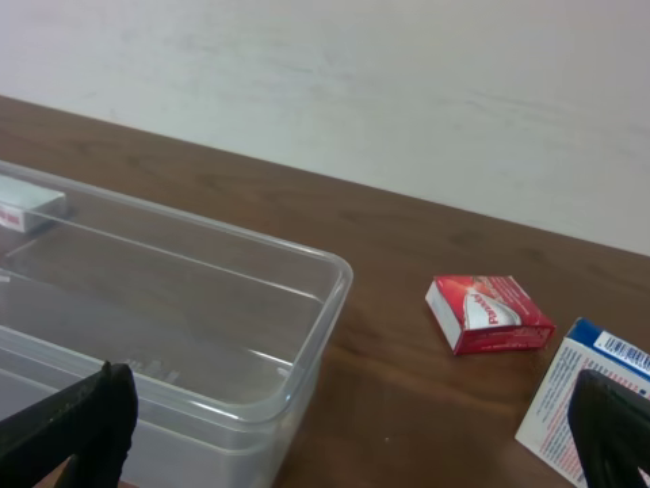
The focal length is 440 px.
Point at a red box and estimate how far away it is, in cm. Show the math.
Position in the image: (489, 317)
Endpoints: (435, 316), (537, 308)
Span in the image = √((537 − 435)² + (316 − 308)²) = 102 px
Real span ≈ 8.6 cm
Distance from the camera = focal length × real span / span in the image = 440 × 8.6 / 102 = 37.1 cm
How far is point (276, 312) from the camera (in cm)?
30.3
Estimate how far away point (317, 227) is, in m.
0.504
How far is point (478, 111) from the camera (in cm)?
53.8
